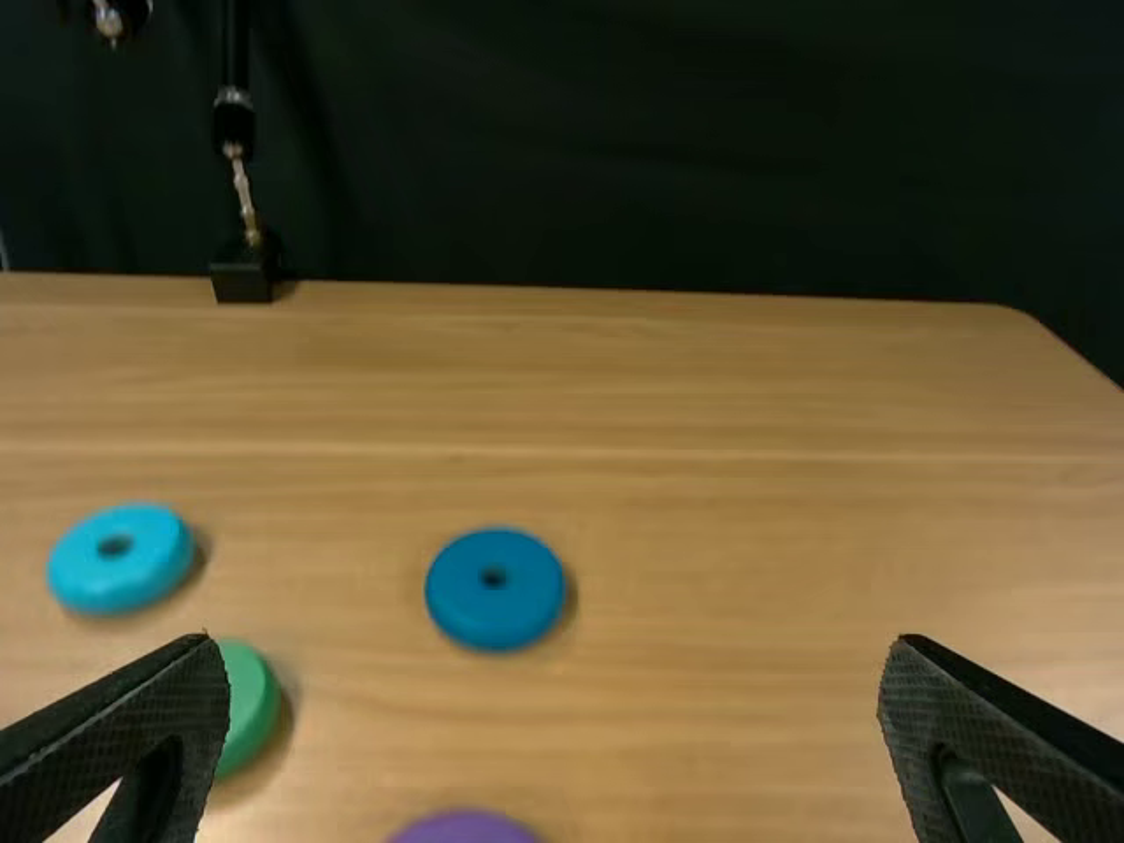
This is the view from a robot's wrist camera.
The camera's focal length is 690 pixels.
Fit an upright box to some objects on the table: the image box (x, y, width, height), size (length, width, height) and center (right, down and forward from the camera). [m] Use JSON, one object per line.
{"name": "blue disc", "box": [425, 529, 142, 123], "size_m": [0.064, 0.059, 0.020], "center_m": [-0.031, 0.083, 0.327]}
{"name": "blue disc", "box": [47, 504, 146, 111], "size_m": [0.060, 0.055, 0.020], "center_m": [-0.213, 0.071, 0.328]}

